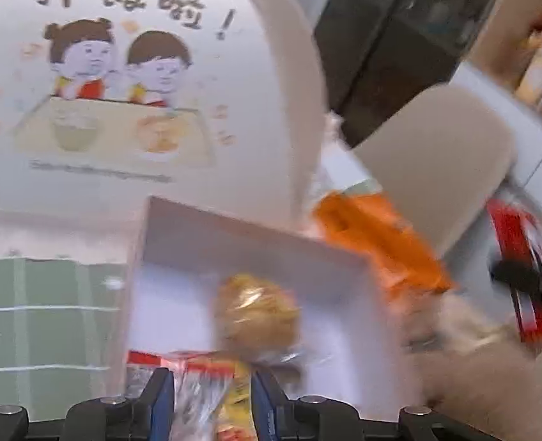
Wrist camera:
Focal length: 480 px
For point [81, 363] versus point [449, 103], closer to the camera is point [81, 363].
The vector from point [81, 363] to point [535, 80] has a length of 1.397 meters.
The image puts point [539, 439] at a depth of 0.287 meters.
The Euclidean distance from point [385, 400] to point [539, 439] measures 0.127 meters.
The vector from point [449, 103] to point [190, 297] has a length of 1.158 meters.
